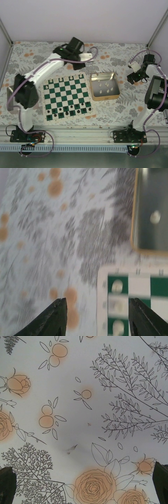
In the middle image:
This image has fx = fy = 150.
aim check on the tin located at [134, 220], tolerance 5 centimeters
nope
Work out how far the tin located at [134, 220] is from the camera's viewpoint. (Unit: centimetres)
27.4 centimeters
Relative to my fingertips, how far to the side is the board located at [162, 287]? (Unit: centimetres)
10.9 centimeters to the right
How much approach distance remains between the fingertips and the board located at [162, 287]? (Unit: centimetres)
13.1 centimeters
